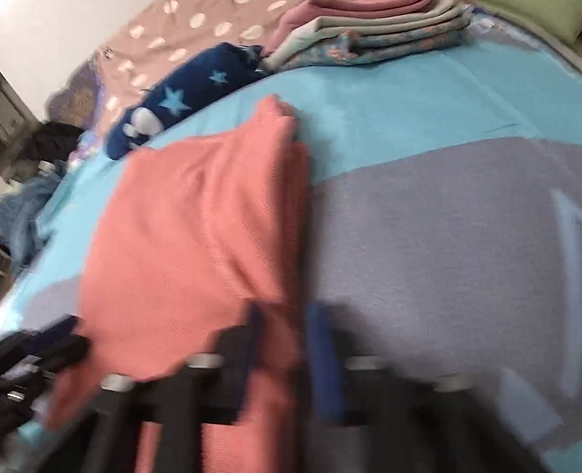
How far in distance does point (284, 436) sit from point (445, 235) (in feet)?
0.355

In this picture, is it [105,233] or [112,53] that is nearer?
[105,233]

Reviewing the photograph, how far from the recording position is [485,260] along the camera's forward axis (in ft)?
0.344

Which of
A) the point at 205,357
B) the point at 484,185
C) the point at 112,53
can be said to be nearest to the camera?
the point at 205,357

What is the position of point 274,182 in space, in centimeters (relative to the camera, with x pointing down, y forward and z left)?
(-2.8, 15.1, 0.9)

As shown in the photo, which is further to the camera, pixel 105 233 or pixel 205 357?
pixel 105 233

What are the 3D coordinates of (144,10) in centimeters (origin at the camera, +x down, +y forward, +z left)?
(-100.2, 86.4, 64.2)

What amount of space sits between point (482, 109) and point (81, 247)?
0.416 metres

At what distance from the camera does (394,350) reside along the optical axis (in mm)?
100

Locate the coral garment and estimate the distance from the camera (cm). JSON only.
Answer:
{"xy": [199, 237], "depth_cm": 15.6}

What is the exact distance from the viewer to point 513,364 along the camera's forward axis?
0.076 meters

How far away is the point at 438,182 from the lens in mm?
139

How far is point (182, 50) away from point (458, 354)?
1140mm

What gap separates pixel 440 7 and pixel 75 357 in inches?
19.32

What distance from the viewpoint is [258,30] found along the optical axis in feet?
2.275

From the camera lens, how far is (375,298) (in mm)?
117

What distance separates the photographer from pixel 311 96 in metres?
0.249

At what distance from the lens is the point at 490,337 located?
8.6 cm
